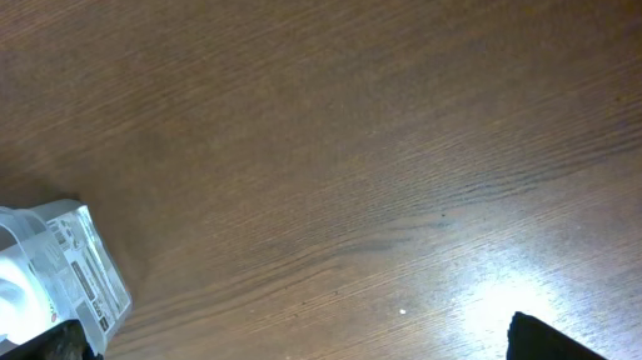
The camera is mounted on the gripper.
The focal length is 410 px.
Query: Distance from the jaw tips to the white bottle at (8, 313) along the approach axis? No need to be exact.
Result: About 12 centimeters
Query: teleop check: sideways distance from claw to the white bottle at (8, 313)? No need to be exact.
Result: 17 centimeters left
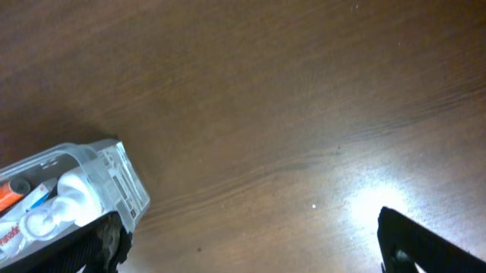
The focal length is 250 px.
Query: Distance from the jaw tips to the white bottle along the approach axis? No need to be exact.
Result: About 12 centimeters
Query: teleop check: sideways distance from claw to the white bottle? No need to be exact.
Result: 17 centimeters left
